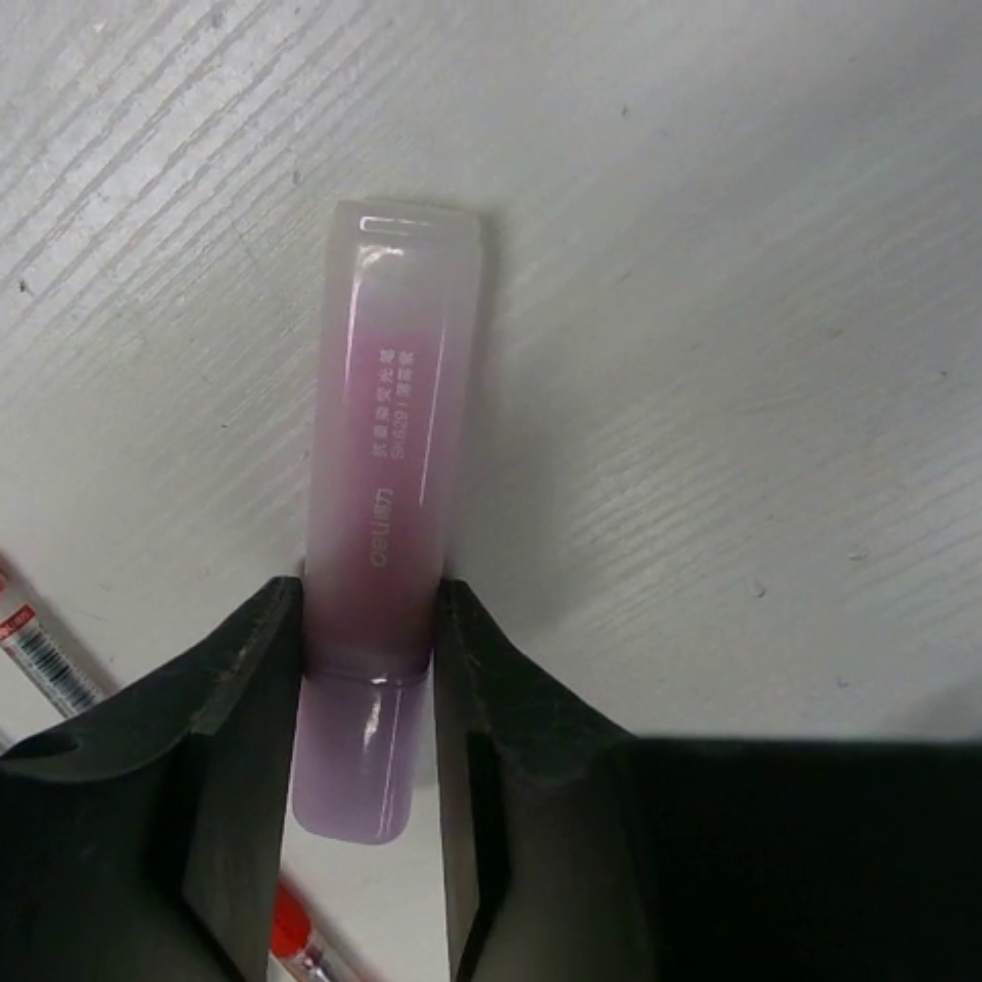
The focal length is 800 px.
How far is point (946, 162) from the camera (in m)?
0.11
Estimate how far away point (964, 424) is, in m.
0.12
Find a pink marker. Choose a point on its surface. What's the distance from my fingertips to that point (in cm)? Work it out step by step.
Where the fingertips would meet: pixel (365, 594), depth ≈ 14.9 cm
Pink marker: pixel (399, 260), depth ≈ 11.7 cm
Forward = object depth − fingertip depth = 11.7 − 14.9 = -3.2 cm
Right of the fingertips ≈ 0.6 cm
Down from the fingertips ≈ -5.2 cm
Straight-line distance = √(forward² + right² + down²) = √((-3.2)² + 0.6² + (-5.2)²) = 6.1 cm
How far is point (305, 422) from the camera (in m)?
0.14
